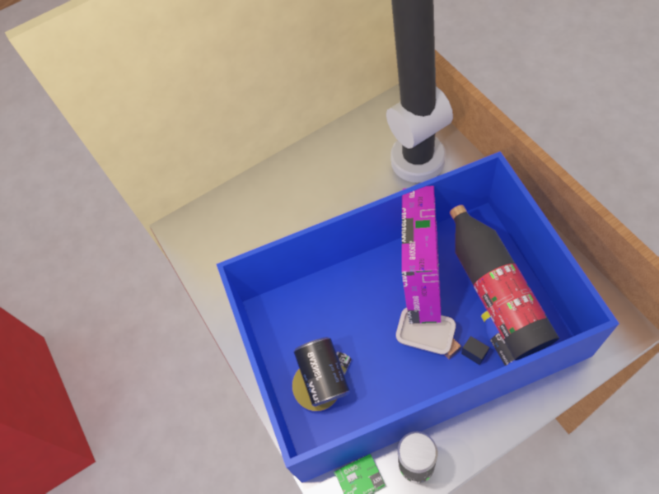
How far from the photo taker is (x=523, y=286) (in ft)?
3.710

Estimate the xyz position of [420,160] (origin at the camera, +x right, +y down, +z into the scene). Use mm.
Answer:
(203, -192, 1387)

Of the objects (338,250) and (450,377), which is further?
(338,250)

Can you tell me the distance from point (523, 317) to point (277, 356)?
19.06 inches

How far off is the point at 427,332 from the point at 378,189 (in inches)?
14.83

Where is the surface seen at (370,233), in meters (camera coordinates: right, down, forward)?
(0.084, -0.028, 1.285)

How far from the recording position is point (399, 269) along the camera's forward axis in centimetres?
131.7

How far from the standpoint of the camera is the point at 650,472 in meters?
1.843

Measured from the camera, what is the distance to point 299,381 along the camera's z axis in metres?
1.169

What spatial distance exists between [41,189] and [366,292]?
73.26 inches

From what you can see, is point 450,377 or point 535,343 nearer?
point 535,343

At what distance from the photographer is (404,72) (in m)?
1.175

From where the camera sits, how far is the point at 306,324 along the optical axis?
1.279 m

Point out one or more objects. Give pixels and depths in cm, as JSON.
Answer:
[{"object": "can", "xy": [321, 370], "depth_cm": 110.6}, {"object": "tray", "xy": [426, 334], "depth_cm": 120.3}, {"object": "block", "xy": [474, 350], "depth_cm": 117.7}, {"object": "box", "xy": [360, 477], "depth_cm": 110.3}]

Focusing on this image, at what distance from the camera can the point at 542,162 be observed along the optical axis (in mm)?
1241

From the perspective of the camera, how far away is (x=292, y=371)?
123.4 centimetres

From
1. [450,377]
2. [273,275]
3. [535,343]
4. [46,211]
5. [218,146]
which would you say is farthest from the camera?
[46,211]

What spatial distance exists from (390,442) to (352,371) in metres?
0.157
